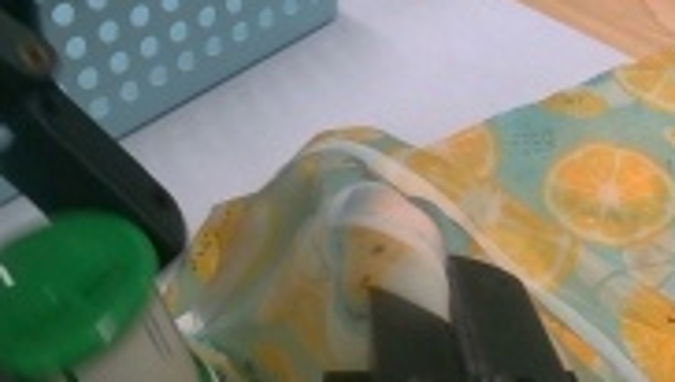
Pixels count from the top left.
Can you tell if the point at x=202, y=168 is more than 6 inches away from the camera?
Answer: yes
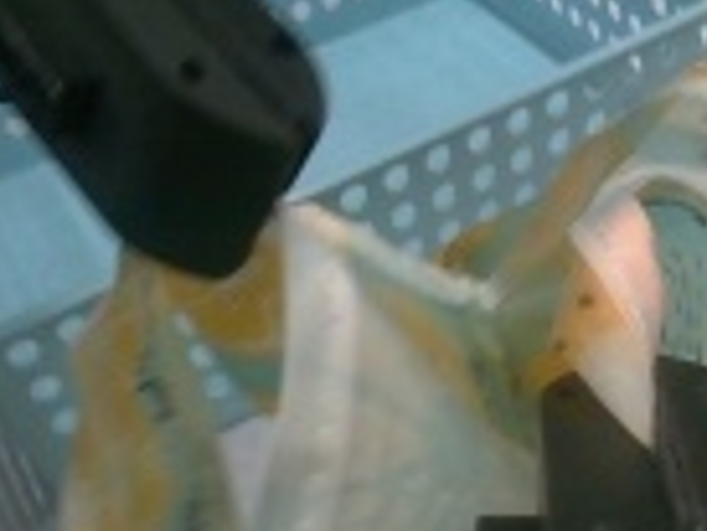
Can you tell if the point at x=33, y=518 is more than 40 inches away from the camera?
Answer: no
